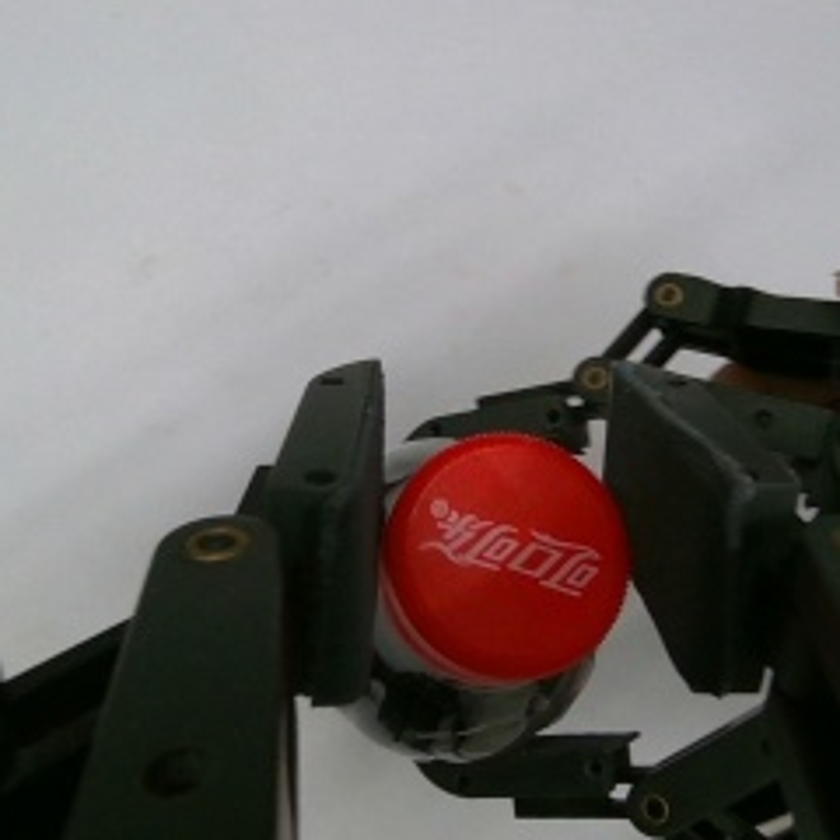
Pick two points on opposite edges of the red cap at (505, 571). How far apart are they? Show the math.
Physical size ≈ 3.1 cm
Edges: (505, 435), (505, 684)
Apparent size = 684 - 435 = 249 px
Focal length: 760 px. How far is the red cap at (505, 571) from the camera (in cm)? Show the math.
Depth = focal length × physical size / apparent size = 760 × 3.1 / 249 = 9.5 cm
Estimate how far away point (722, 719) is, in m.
0.28
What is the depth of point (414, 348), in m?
0.30
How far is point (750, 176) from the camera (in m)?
0.35
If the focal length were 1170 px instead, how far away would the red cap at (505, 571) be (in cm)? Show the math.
Depth = focal length × physical size / apparent size = 1170 × 3.1 / 249 = 14.6 cm
